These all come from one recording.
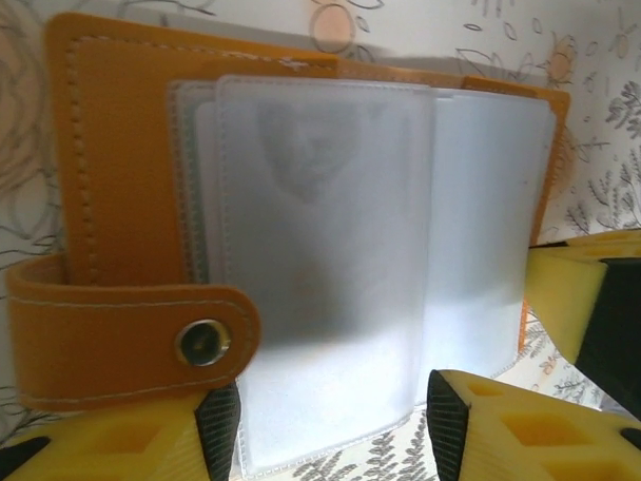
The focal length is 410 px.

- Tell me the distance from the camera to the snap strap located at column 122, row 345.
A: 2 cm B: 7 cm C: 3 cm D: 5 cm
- B: 7 cm
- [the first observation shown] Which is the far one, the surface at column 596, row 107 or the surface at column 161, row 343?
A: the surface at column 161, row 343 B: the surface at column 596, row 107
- B: the surface at column 596, row 107
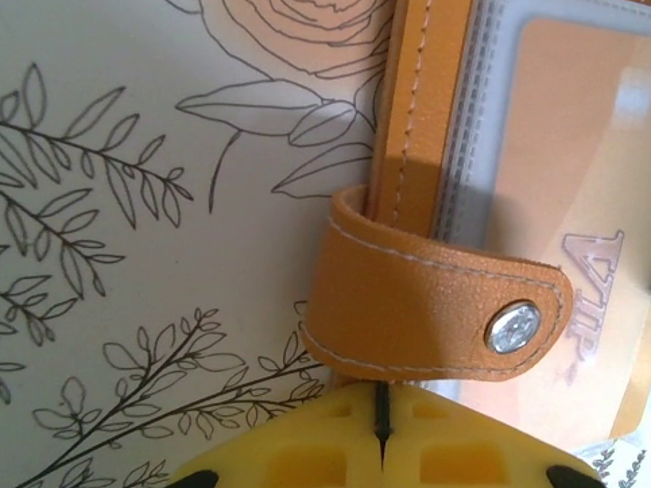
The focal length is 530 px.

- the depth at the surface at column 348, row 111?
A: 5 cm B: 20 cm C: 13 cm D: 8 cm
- D: 8 cm
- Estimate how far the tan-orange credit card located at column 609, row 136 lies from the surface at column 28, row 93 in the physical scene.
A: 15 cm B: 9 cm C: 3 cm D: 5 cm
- B: 9 cm
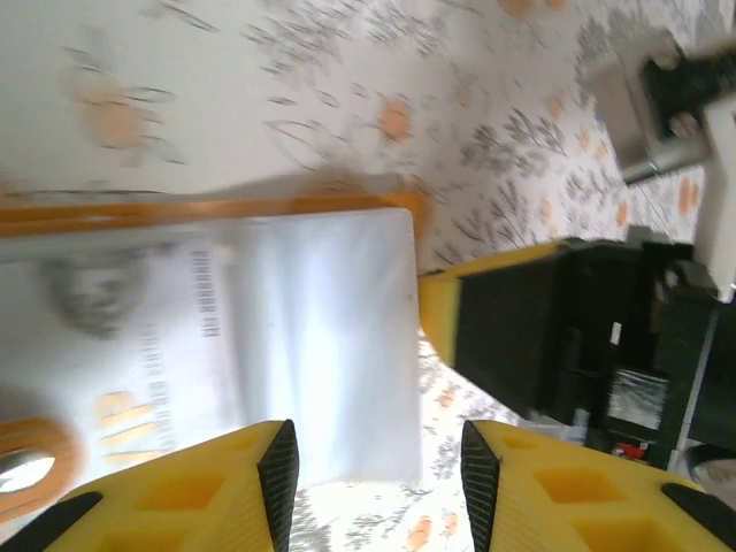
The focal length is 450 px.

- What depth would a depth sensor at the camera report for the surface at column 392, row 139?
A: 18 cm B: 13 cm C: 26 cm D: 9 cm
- A: 18 cm
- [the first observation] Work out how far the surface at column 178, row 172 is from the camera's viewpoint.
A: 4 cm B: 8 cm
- B: 8 cm
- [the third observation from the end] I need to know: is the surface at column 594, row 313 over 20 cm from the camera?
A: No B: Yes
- A: No
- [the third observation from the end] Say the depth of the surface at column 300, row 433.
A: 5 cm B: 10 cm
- B: 10 cm
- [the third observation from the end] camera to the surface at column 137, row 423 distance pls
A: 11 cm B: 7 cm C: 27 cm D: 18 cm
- B: 7 cm
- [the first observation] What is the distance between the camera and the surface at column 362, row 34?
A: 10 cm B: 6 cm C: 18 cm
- A: 10 cm
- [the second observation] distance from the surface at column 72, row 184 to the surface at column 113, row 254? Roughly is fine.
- 1 cm
